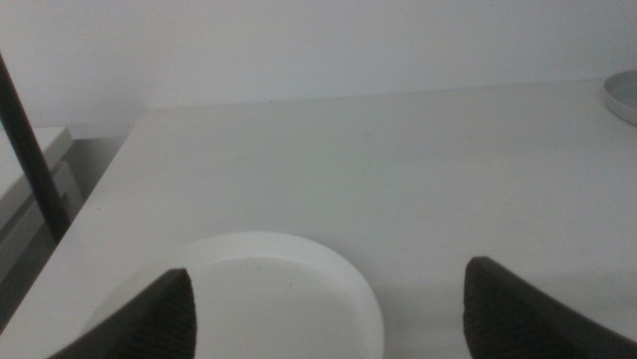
Query: side-to-side offset of the dark rod from fingertips
[1] right: 250 mm [2] left: 250 mm
Result: [2] left: 250 mm
Query: What forward distance along the gripper's axis separates the fingertips from the dark rod?
[1] 264 mm [2] 124 mm
Result: [1] 264 mm
